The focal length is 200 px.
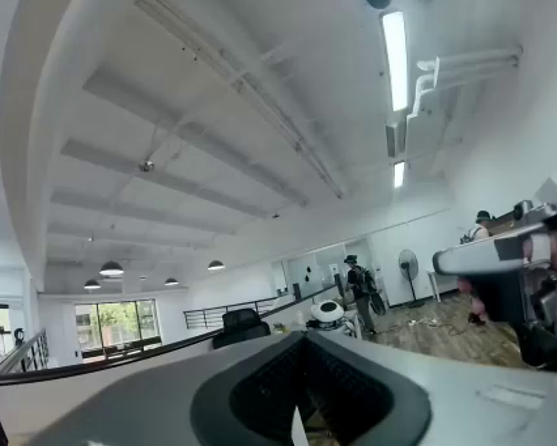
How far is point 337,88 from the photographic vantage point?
2.345 m

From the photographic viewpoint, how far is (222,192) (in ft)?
16.869

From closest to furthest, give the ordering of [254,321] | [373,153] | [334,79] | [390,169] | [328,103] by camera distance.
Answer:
[254,321] → [334,79] → [328,103] → [373,153] → [390,169]

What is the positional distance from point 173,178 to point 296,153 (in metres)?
2.648

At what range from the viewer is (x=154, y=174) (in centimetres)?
374.6

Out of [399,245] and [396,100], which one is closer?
[396,100]

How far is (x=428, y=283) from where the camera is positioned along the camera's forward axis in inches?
162.25

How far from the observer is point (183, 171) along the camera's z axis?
13.049 feet

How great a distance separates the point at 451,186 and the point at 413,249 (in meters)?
2.035

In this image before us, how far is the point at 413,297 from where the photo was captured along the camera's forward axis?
4168 mm

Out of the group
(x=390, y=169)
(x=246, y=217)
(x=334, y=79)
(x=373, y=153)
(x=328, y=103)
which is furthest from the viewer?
(x=246, y=217)

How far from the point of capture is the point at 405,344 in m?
2.243

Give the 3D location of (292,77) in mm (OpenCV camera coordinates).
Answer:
(120, -1827, 2201)

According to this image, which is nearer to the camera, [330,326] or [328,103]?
[330,326]

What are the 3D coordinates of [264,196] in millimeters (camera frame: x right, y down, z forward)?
(-398, -751, 5673)

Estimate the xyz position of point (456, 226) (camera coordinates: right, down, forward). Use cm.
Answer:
(466.3, 1.6, 394.8)

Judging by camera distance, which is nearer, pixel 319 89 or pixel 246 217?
pixel 319 89

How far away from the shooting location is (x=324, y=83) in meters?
2.272

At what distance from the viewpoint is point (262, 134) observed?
323.9cm

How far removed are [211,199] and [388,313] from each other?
533.5 cm

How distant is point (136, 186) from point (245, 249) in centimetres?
421.1

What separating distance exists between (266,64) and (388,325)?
4.802 meters

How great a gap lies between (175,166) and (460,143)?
5945mm
